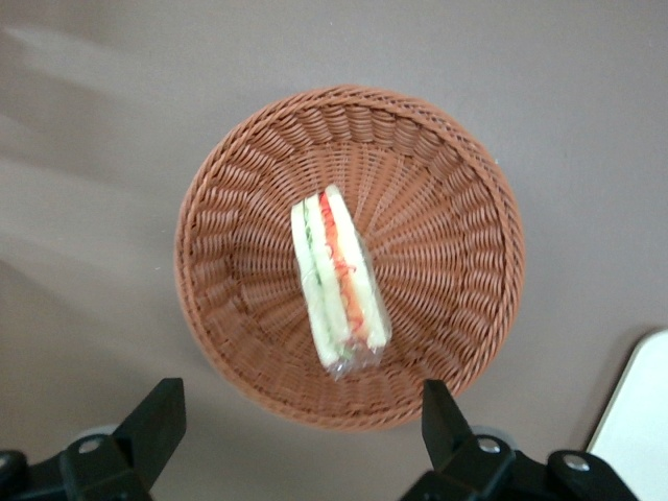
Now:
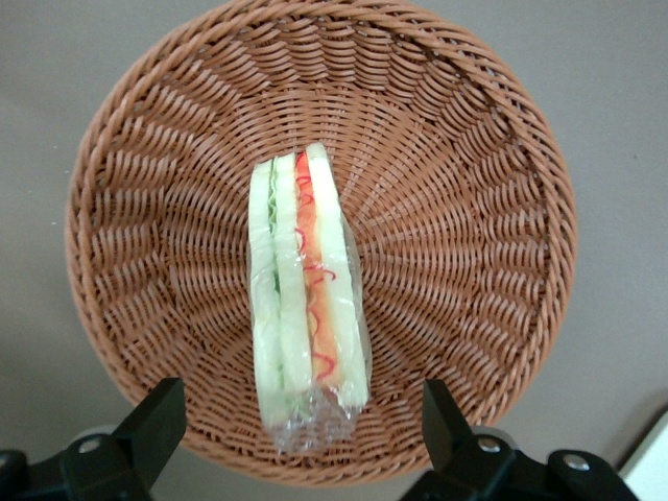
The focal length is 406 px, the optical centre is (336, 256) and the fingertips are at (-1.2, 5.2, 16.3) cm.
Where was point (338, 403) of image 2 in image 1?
[368, 346]
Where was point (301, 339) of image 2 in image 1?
[339, 311]
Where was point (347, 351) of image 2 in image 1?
[368, 313]
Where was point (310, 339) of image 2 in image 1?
[345, 310]
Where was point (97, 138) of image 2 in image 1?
[190, 205]
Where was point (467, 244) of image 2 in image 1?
[450, 238]
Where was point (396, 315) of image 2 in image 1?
[407, 297]
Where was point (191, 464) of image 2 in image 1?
[272, 426]
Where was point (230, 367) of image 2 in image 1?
[292, 356]
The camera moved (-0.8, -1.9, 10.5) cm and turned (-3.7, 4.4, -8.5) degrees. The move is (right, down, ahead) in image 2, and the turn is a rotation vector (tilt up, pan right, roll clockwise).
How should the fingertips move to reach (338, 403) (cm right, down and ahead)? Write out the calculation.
In image 1: (368, 346)
Lens distortion: small
With the camera's turn undone = (368, 346) rotated by (3.7, -4.4, 8.5) degrees = (325, 320)
Disparity in y = 320 - 403 = -83 px
Pixels from centre = 320 - 256 = 64 px
Depth = (focal length * move down - pixels from centre * move ahead) / disparity = (406 * (-1.9) - 64 * 10.5) / (-83) = (-771.4 - 672) / (-83) = -1443.4 / (-83) = 17.4 cm
Right of the camera = (x - centre x) * depth / focal length = (338 - 336) * 17.4 / 406 = 0.1 cm
Down from the camera = (y - centre y) * depth / focal length = (403 - 256) * 17.4 / 406 = 6.3 cm
From the fingertips = (right, down, depth) - fingertips = (0.1, 6.3, 17.4) - (-1.2, 5.2, 16.3) = (1.3, 1.1, 1.1) cm
Is that point where the fingertips would close? maybe
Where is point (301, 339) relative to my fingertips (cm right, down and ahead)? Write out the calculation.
In image 1: (339, 311)
Lens distortion: small
With the camera's turn undone = (339, 311) rotated by (3.7, -4.4, 8.5) degrees = (302, 282)
Disparity in y = 282 - 339 = -57 px
Pixels from centre = 282 - 256 = 26 px
Depth = (focal length * move down - pixels from centre * move ahead) / disparity = (406 * (-1.9) - 26 * 10.5) / (-57) = (-771.4 - 273) / (-57) = -1044.4 / (-57) = 18.3 cm
Right of the camera = (x - centre x) * depth / focal length = (301 - 336) * 18.3 / 406 = -1.6 cm
Down from the camera = (y - centre y) * depth / focal length = (339 - 256) * 18.3 / 406 = 3.7 cm
From the fingertips = (right, down, depth) - fingertips = (-1.6, 3.7, 18.3) - (-1.2, 5.2, 16.3) = (-0.4, -1.5, 2.0) cm
Is that point where the fingertips would close? no
